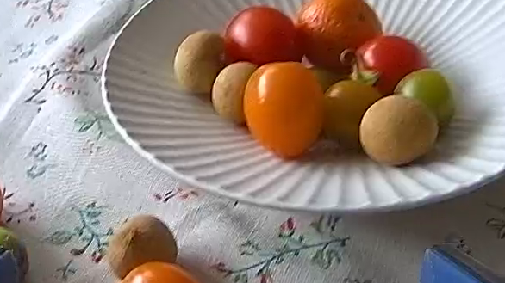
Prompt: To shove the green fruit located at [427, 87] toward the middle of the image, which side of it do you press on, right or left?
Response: Right

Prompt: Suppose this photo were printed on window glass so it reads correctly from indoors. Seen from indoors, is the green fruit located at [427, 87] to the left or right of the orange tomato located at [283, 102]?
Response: Right

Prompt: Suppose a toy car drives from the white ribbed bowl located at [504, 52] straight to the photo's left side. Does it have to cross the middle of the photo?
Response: Yes

